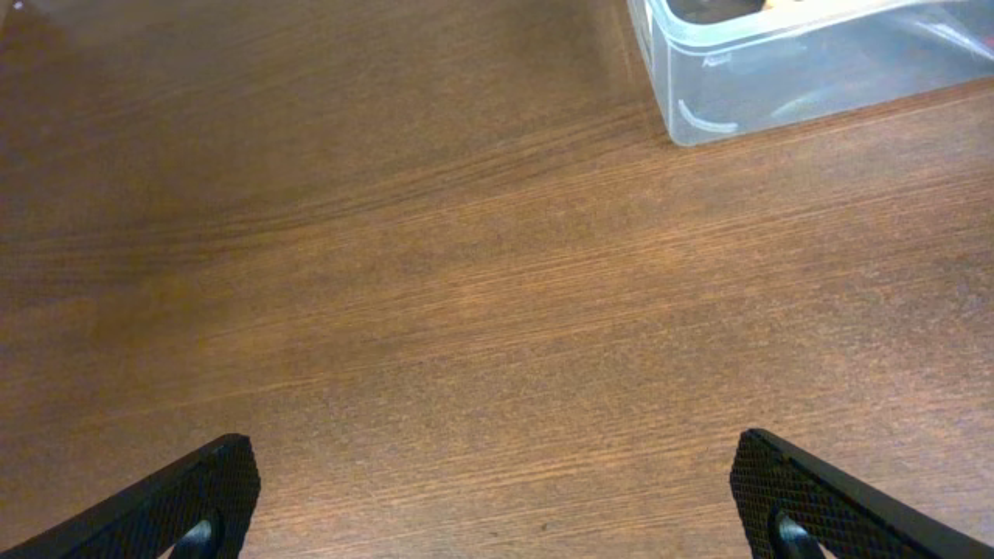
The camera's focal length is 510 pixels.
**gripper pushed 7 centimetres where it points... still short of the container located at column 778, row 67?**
yep

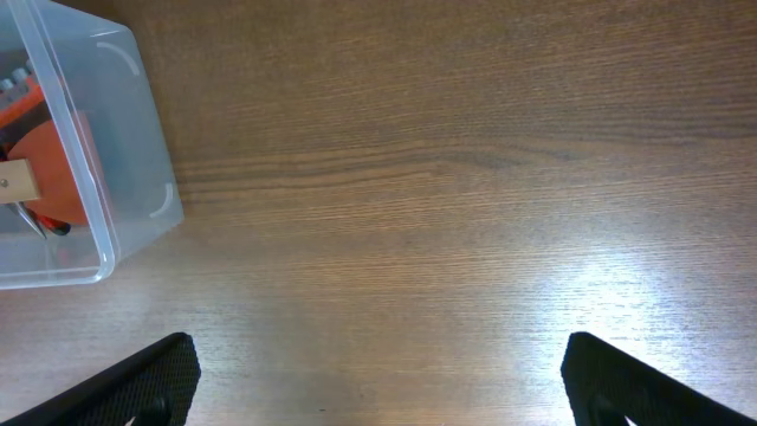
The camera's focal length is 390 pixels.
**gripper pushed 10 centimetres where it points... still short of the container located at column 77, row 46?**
yep

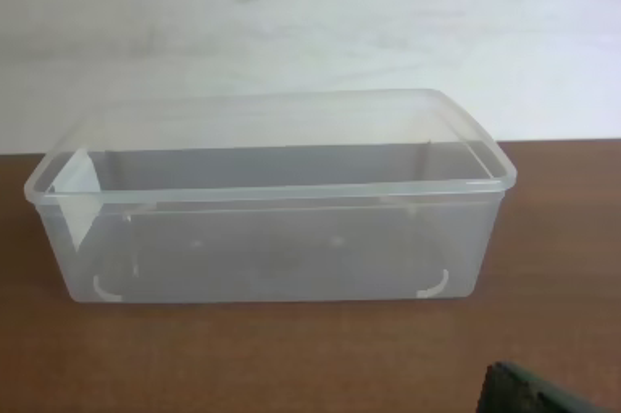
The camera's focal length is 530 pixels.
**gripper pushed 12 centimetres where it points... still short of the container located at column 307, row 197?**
yep

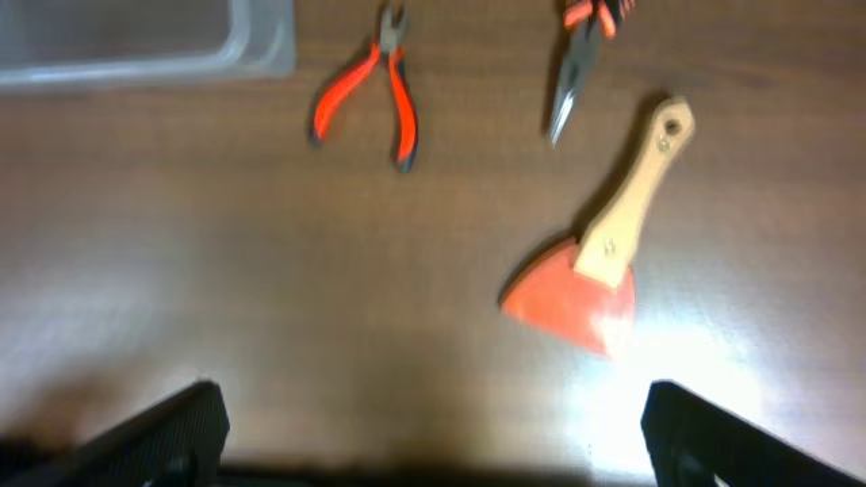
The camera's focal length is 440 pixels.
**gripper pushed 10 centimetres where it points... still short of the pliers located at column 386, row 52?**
yep

